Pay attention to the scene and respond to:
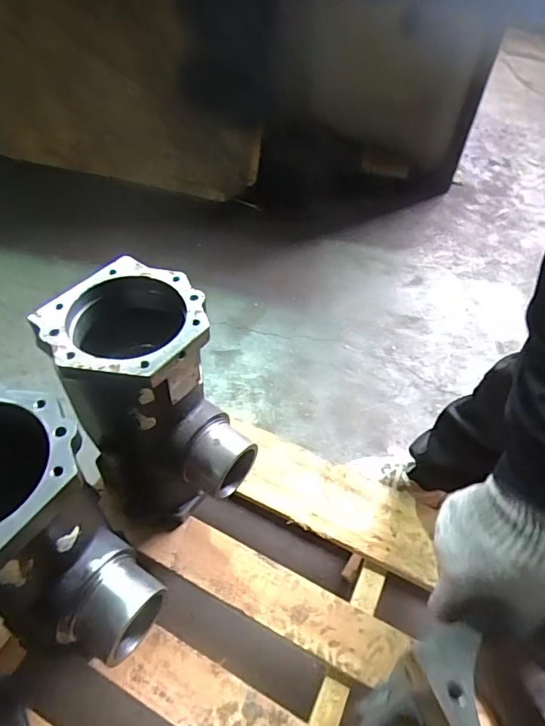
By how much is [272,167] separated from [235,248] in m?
0.333

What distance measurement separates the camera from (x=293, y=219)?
1.758m

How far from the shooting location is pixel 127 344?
738 mm

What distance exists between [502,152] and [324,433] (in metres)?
1.549

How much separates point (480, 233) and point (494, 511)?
4.956ft

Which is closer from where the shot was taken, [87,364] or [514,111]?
[87,364]

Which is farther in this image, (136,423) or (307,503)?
(307,503)

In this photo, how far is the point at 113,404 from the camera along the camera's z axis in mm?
609

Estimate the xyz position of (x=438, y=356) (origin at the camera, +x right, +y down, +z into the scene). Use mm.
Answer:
(442, -17, 1302)

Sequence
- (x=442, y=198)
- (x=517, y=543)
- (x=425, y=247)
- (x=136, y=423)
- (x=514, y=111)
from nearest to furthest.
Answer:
(x=517, y=543) < (x=136, y=423) < (x=425, y=247) < (x=442, y=198) < (x=514, y=111)

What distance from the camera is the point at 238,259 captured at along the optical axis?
162.0 centimetres

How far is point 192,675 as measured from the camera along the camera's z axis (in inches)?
28.06

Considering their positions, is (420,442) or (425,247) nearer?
(420,442)

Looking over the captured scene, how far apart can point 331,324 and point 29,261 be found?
3.185ft

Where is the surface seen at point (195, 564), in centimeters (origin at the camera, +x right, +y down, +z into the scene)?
(-12.7, 33.5, 81.1)

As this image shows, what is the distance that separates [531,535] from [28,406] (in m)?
0.472

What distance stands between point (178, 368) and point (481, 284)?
1203mm

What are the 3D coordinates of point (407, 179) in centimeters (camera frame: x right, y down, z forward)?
(49.1, -66.4, 177.1)

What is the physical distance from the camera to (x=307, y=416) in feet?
3.862

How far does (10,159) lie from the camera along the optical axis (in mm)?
2013

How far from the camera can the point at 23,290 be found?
1456 millimetres

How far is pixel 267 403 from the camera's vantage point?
1196mm

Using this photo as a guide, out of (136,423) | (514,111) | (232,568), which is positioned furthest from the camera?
(514,111)
